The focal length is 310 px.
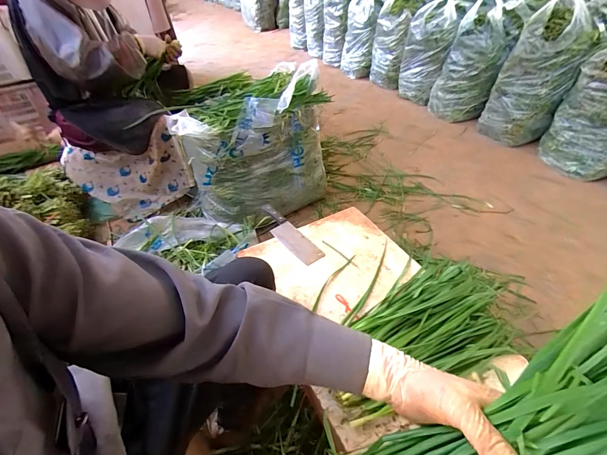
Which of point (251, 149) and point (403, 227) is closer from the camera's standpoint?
point (251, 149)

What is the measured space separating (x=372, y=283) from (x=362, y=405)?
28.5 centimetres

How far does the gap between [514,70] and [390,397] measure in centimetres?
196.6

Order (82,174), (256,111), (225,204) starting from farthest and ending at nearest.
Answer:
(82,174) → (225,204) → (256,111)

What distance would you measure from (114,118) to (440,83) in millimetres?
1949

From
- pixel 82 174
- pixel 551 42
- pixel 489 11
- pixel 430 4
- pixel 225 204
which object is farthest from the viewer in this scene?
pixel 430 4

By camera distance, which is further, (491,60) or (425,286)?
(491,60)

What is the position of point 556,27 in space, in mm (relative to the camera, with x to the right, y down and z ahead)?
(1187, -942, 1520)

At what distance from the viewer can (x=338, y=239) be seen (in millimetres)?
871

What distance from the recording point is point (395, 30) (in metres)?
2.303

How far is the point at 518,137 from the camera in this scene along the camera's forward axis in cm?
177.7

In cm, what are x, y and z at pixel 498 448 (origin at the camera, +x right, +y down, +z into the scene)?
(15.1, 17.1, 23.9)

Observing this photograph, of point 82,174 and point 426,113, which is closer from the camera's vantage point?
point 82,174

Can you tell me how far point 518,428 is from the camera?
24.7cm

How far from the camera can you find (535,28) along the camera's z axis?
62.13 inches

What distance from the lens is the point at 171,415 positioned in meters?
0.435

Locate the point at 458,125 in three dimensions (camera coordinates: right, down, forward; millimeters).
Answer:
(996, -656, 2043)

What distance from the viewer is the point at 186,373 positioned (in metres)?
0.342

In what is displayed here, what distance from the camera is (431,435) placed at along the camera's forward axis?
0.980 feet

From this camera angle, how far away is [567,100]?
1.561m

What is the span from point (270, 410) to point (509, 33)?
2188 millimetres

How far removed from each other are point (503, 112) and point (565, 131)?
0.314 m

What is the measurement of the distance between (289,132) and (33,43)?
92.4cm
